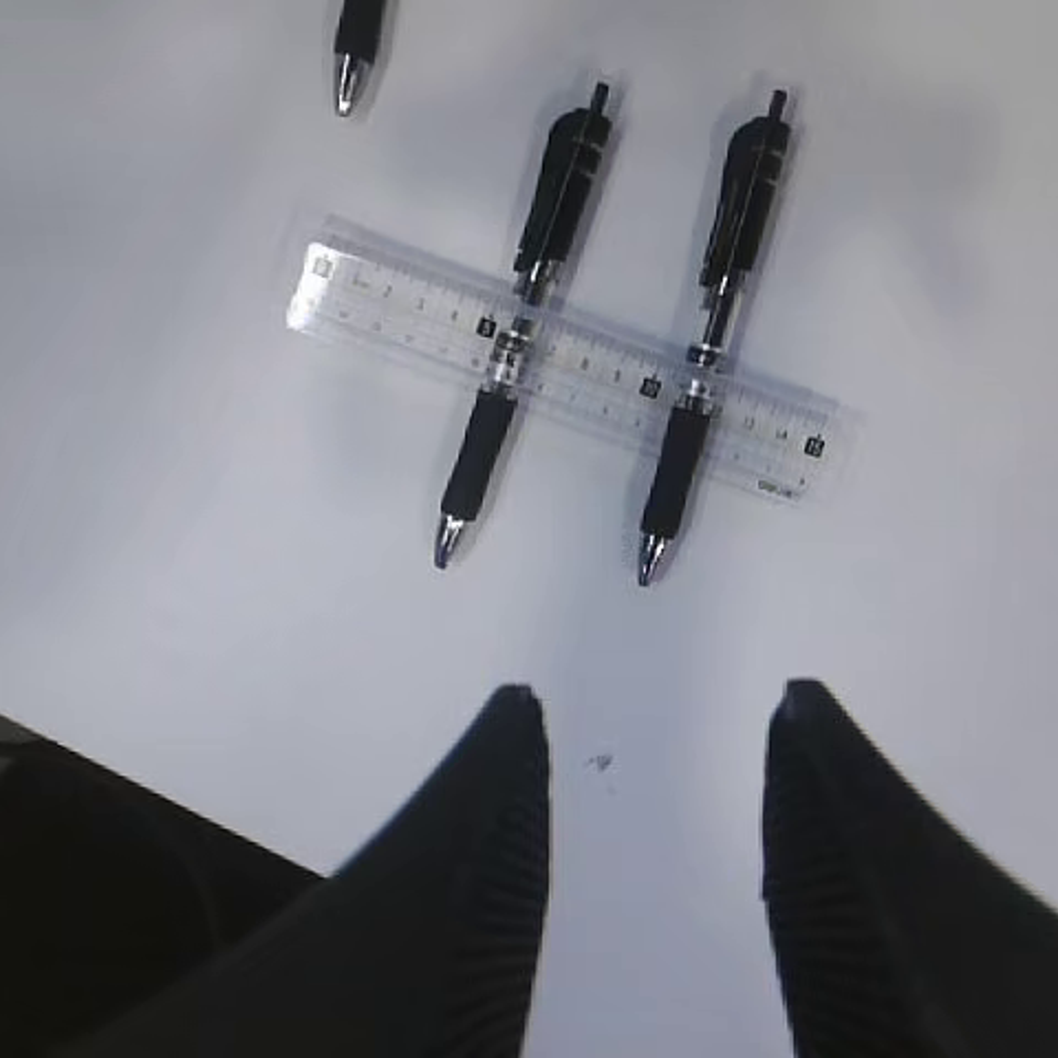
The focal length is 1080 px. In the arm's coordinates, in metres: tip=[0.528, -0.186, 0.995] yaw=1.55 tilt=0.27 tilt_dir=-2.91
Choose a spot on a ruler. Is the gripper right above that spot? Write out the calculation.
Ruler: at (567, 358)
Going straight down, the gripper lands at: (682, 462)
Gap right in the picture ≈ -0.034 m
Gap up in the picture ≈ 0.029 m
Picture right, in the arm's axes = (cos(yaw), sin(yaw)) = (cos(1.55), sin(1.55)) = (0.021, 1.000)
Picture up, in the arm's axes = (-sin(yaw), cos(yaw)) = (-1.000, 0.021)
Move = gap right * picture right + gap up * picture up = -0.034 * (0.021, 1.000) + 0.029 * (-1.000, 0.021) = (-0.030, -0.033) m
New position = tip + move = (0.528, -0.186) + (-0.030, -0.033) = (0.498, -0.219) m
Length of the move = sqrt((-0.030)^2 + (-0.033)^2) = 0.045 m
Lined up (within 0.02 m)? 0.045 >= 0.02, so no
